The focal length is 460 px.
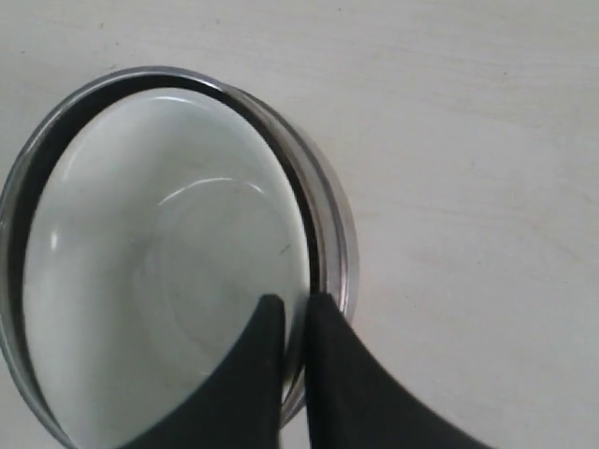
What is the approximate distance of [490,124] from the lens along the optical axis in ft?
0.646

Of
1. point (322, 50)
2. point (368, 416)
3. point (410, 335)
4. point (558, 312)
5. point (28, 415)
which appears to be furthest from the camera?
point (28, 415)

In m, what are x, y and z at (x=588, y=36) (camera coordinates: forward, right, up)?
(0.185, 0.115, 0.067)

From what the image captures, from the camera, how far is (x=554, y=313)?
184 mm

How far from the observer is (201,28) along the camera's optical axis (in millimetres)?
257

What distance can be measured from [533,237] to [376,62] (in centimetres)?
10.3

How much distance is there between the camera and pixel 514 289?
190 mm

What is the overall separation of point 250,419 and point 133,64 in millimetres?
254

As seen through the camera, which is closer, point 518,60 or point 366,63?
point 518,60

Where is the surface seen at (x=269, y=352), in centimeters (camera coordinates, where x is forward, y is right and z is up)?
(8.7, -0.5, -2.8)

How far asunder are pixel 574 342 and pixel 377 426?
0.153m

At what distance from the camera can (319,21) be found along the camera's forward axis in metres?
0.230

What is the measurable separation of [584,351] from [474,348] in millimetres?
39

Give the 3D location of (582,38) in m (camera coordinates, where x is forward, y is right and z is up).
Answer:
(0.186, 0.114, 0.066)

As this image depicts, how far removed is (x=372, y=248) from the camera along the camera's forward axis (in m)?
0.213

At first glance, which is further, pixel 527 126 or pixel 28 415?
pixel 28 415

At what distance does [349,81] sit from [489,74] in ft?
0.203

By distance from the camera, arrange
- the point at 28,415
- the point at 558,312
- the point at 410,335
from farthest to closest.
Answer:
the point at 28,415
the point at 410,335
the point at 558,312

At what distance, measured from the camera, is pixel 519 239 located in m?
0.190

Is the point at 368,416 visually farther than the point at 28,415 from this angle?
No

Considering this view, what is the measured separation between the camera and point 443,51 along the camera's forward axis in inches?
8.12

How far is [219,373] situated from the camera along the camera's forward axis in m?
0.080
